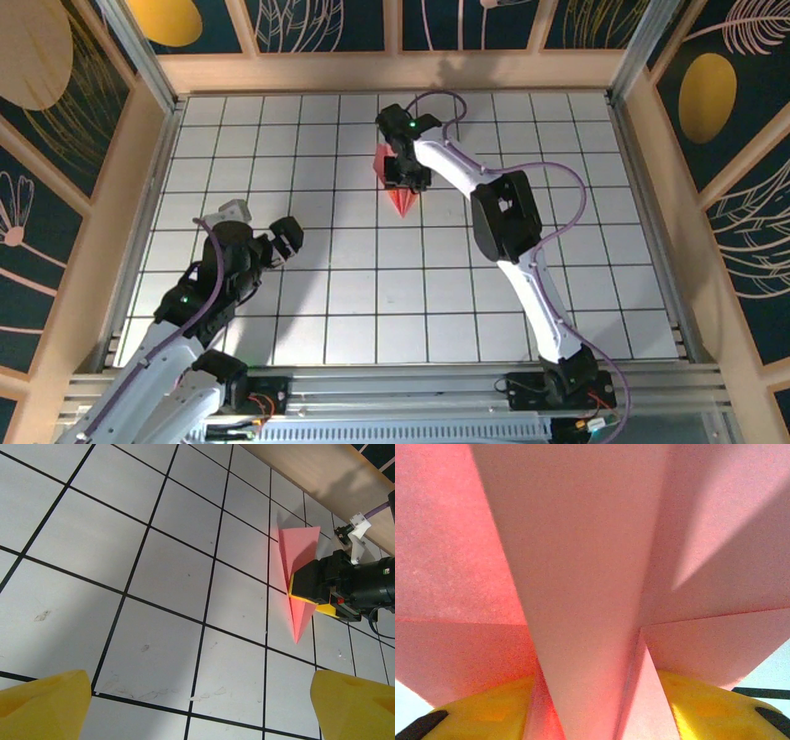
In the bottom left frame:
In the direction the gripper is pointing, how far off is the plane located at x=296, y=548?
32.8 centimeters ahead.
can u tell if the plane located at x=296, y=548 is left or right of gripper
Right, that's it.
